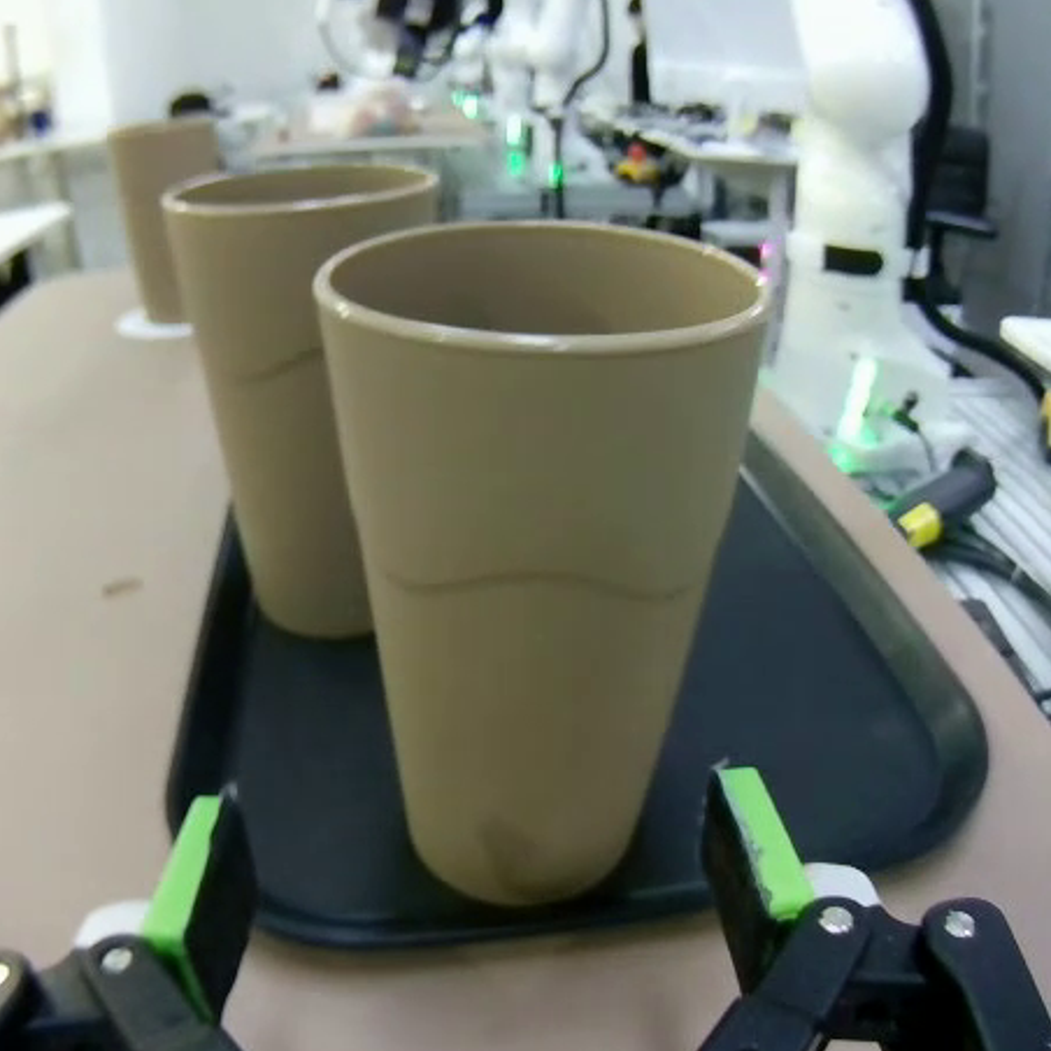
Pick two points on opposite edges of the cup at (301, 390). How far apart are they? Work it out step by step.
True size: about 16.7 cm
Edge pixels: (301, 168), (301, 633)
Apparent size = 633 - 168 = 465 px
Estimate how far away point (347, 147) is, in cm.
167.8
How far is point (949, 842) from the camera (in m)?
0.204
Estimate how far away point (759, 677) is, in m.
0.272
